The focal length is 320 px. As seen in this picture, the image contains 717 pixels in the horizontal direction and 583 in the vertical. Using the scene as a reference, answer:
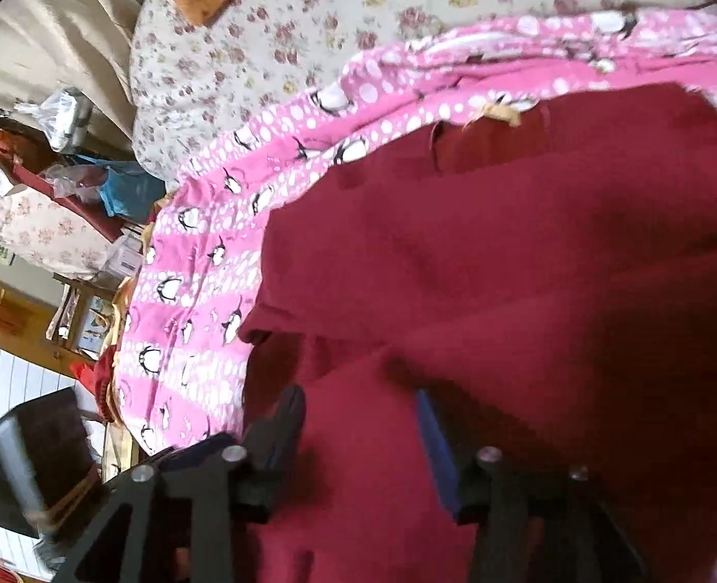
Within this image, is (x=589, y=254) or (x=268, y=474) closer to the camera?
(x=268, y=474)

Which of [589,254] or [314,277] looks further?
[314,277]

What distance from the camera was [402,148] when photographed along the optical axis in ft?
0.821

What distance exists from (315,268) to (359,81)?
0.226 meters

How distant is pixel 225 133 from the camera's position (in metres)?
0.470

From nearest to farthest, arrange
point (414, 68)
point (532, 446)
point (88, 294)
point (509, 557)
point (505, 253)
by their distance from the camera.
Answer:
point (509, 557)
point (532, 446)
point (505, 253)
point (414, 68)
point (88, 294)

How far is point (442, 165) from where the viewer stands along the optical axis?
21.7cm

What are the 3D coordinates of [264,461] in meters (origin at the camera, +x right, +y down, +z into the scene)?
(-0.025, 0.045, 0.073)

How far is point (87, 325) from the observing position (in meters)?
1.114

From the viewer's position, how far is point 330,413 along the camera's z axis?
6.83 inches

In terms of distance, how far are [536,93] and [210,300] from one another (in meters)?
0.447

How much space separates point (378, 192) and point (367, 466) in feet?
0.594

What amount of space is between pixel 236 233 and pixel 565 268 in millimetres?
484

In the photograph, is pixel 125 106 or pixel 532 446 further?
pixel 125 106

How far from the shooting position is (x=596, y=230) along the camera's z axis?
0.392ft

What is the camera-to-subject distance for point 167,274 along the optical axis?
1.686 ft

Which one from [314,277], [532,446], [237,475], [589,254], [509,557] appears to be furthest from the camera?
[314,277]

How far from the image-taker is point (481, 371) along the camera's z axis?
0.128m

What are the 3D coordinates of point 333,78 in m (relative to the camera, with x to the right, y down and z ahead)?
(-0.030, -0.262, 0.324)

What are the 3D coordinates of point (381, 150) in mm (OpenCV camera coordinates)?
(20, -129, 267)

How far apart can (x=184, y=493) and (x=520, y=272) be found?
160mm

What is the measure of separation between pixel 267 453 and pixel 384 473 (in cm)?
8.5

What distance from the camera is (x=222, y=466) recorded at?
6.9 cm
